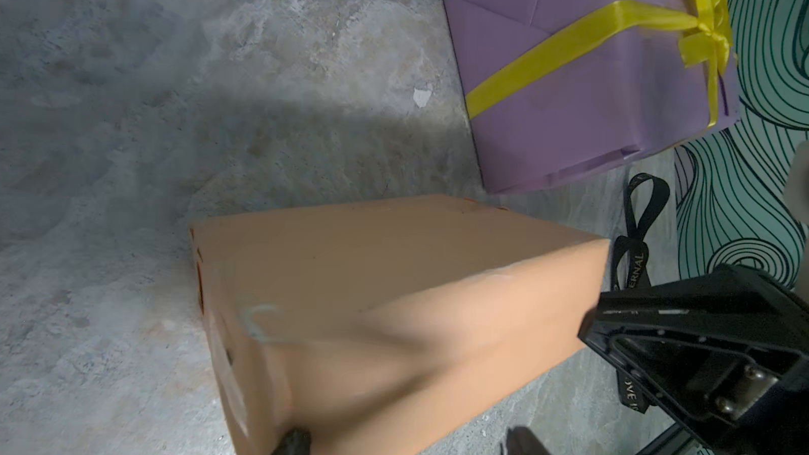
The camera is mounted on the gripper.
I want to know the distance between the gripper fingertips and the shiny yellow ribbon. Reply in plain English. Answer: approx 0.343 metres
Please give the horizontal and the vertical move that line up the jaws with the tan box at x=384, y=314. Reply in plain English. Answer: I'd say 0.007 metres to the left and 0.025 metres up.
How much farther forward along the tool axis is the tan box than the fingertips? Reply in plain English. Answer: About 0.020 metres.
